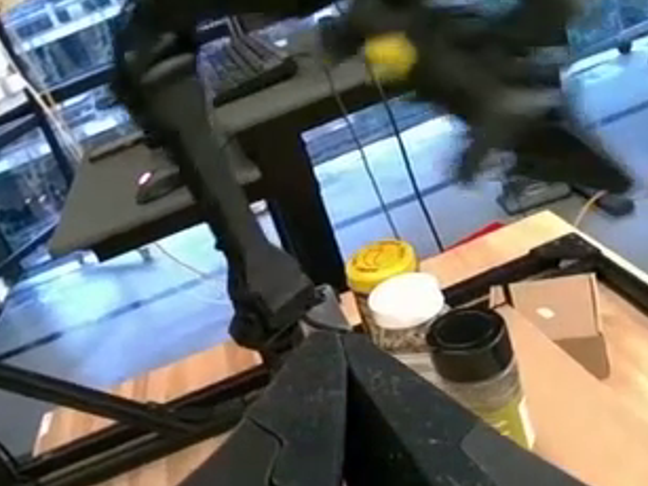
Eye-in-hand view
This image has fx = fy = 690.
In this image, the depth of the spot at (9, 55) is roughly 288cm.
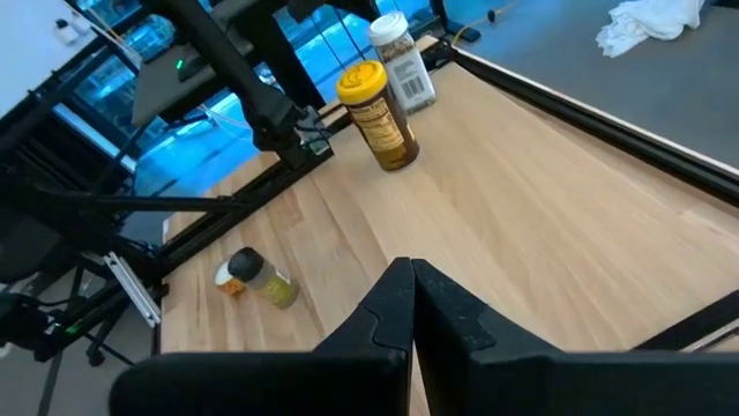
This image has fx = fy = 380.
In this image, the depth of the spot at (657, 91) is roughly 147cm.
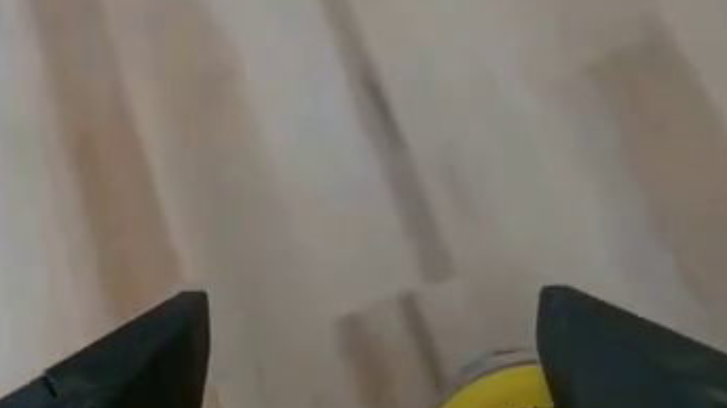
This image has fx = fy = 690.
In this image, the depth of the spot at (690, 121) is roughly 21cm.
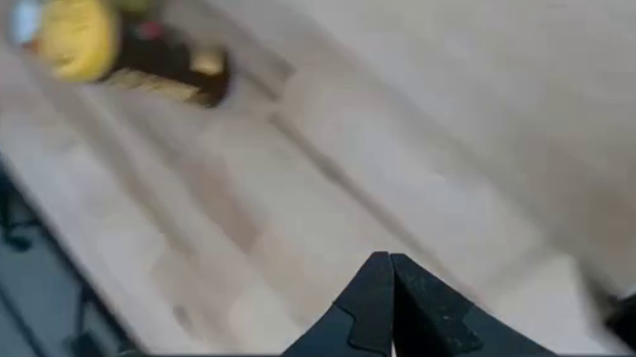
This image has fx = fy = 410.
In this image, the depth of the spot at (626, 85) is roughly 19cm.
